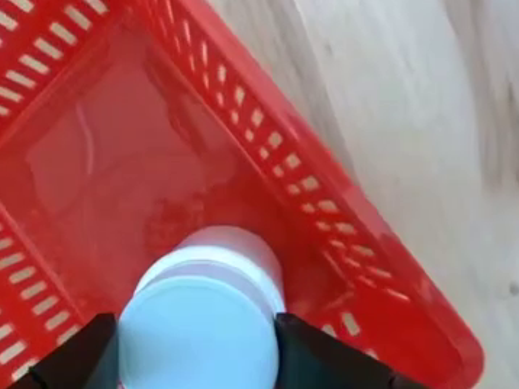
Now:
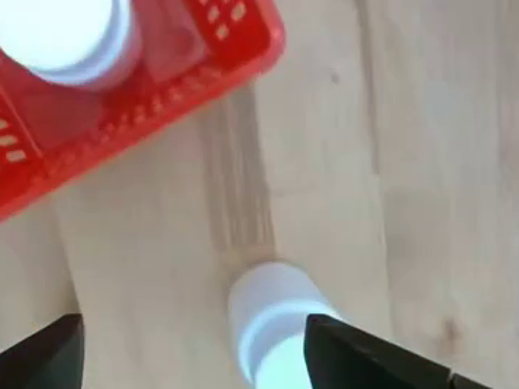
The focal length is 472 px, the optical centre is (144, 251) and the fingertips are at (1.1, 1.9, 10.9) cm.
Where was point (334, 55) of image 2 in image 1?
[512, 265]
